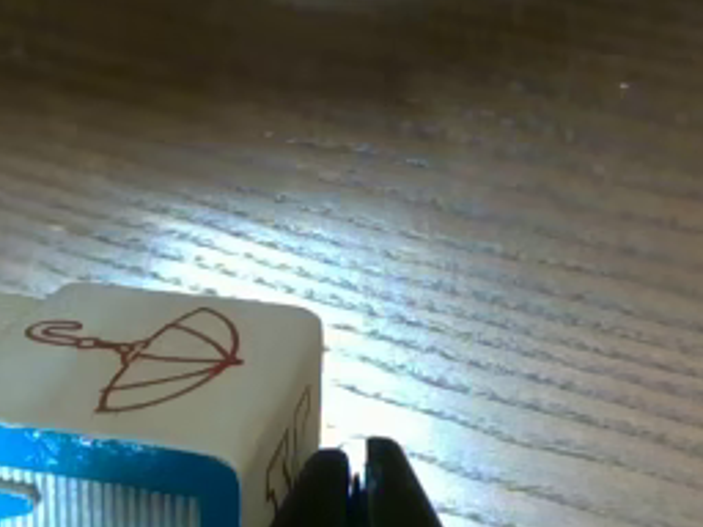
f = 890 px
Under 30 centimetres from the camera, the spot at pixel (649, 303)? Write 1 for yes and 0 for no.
1
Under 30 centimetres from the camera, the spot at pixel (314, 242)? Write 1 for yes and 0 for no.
1
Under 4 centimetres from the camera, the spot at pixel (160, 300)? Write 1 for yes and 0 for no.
0
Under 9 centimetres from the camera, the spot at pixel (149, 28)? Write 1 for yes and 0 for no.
0
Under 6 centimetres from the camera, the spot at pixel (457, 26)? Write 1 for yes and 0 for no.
0
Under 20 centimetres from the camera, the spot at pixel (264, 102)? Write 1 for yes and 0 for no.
1
